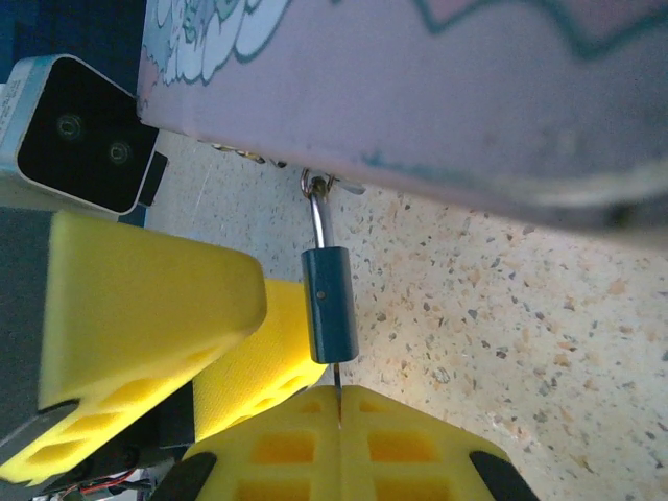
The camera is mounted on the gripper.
Query: Is the key seen at (x=338, y=378) more than 6 centimetres from where the picture was taken? (Y/N)
Result: Y
Query: Is the spot at pixel (x=570, y=370) more than 20 centimetres from where the picture was taken? (Y/N)
Result: N
Query: Is the spot at pixel (x=366, y=221) more than 8 centimetres from where the picture was taken? (Y/N)
Result: Y
Query: Is the spot at pixel (x=469, y=273) more than 4.6 centimetres from where the picture was taken? (Y/N)
Result: Y
Query: Is the spot at pixel (x=9, y=282) more than 4 centimetres from where the picture was taken? (Y/N)
Result: Y
Query: Is the spot at pixel (x=601, y=422) more than 4 centimetres from where the picture was taken? (Y/N)
Result: Y
